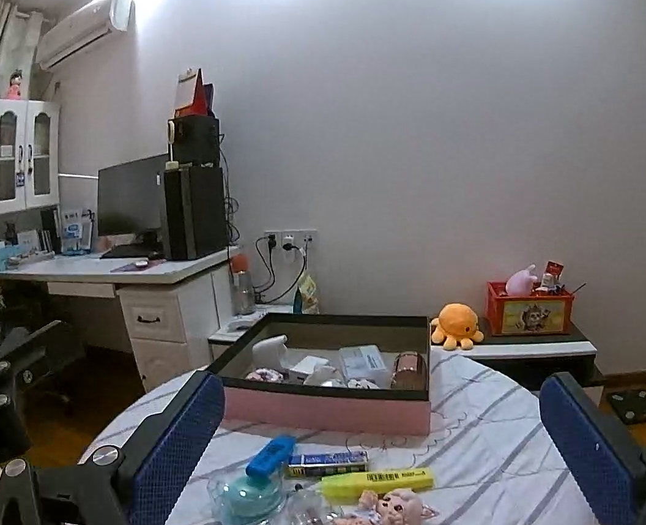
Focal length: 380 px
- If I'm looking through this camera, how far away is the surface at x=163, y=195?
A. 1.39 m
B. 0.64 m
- A. 1.39 m
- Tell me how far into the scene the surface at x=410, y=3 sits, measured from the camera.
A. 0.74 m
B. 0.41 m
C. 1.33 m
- C. 1.33 m
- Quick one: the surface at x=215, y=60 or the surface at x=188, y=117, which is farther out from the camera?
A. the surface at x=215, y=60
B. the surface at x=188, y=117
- A. the surface at x=215, y=60
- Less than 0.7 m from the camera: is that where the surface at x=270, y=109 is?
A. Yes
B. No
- B. No
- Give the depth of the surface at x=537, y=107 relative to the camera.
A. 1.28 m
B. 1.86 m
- A. 1.28 m
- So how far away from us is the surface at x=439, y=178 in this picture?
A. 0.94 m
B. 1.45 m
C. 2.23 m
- B. 1.45 m
